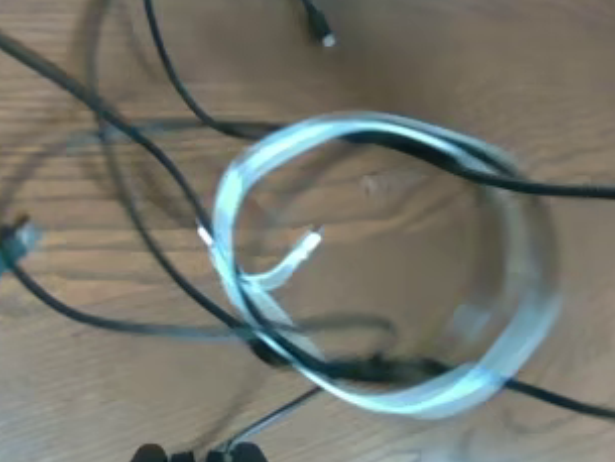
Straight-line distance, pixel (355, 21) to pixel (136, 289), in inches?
About 12.0 in.
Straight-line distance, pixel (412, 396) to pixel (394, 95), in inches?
About 9.9 in.
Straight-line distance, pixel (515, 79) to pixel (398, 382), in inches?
About 14.1 in.
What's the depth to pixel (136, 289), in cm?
About 38.8 cm.
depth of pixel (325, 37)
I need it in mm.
About 528 mm.
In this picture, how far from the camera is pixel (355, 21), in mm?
About 558 mm.
